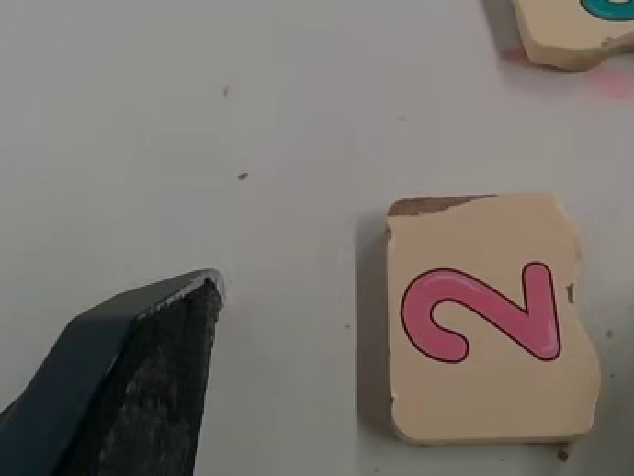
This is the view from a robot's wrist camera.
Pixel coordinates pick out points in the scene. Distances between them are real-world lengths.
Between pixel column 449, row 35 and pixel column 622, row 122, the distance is 3 centimetres.
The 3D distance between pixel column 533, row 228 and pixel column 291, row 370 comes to 4 centimetres.
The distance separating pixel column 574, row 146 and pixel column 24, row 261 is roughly 8 centimetres.
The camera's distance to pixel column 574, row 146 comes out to 11 centimetres.
